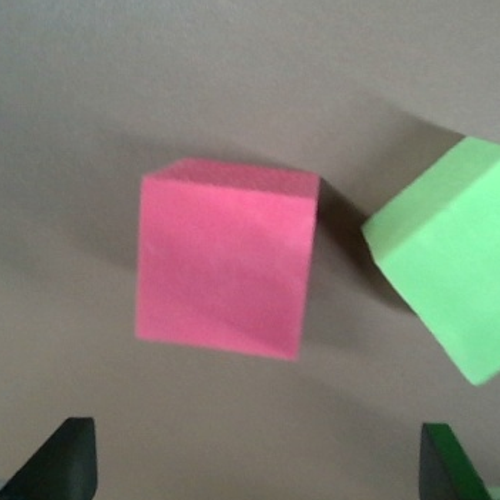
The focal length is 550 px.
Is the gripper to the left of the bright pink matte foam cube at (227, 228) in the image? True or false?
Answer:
false
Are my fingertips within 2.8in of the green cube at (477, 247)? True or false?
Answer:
false
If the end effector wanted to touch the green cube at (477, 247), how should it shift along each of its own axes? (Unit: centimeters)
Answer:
Go 7.2cm to the right, 5.9cm up and 2.6cm forward.
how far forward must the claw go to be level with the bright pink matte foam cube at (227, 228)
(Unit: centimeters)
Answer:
I'd say 3.0cm.
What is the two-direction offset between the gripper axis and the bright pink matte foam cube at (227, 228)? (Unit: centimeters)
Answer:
You'd move 1.2cm to the left and 6.5cm up.
